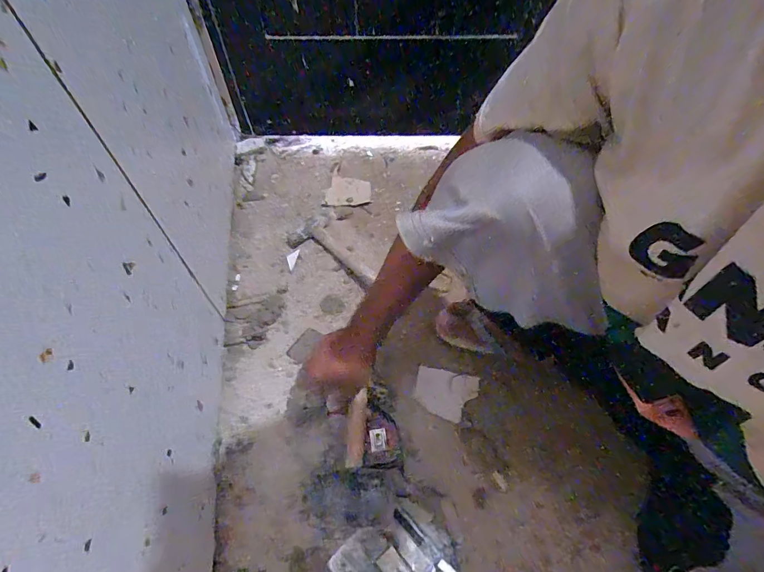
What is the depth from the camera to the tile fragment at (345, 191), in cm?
89.4
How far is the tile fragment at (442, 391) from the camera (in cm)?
63.1
